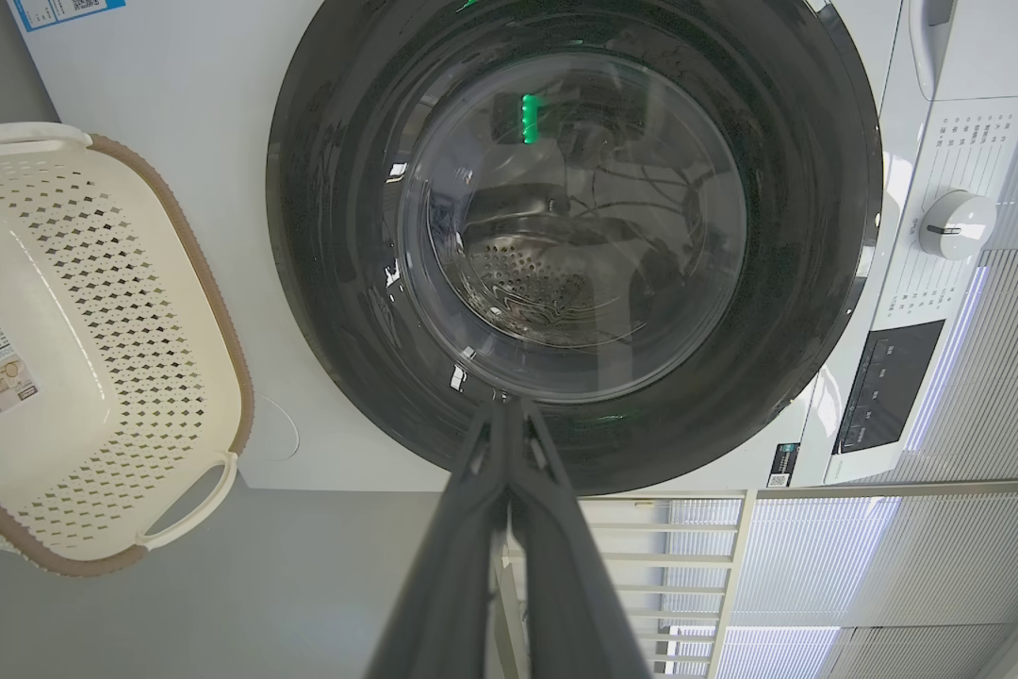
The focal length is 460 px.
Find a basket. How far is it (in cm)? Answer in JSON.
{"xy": [88, 392], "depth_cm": 39.7}
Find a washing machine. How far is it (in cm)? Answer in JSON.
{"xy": [623, 210], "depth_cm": 38.1}
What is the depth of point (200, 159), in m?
0.366
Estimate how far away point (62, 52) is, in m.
0.335
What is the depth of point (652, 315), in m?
0.410
